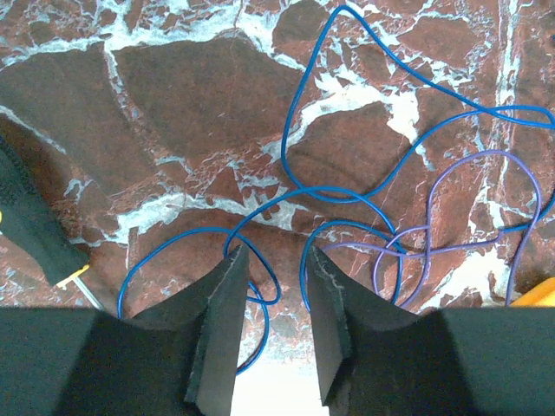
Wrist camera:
what depth is point <244, 68> at
15.6 cm
Between point <16, 102> and point <320, 179>, how far is it?
14.0 cm
If I'm looking through this camera, how far away is point <475, 124>?
17.3 cm
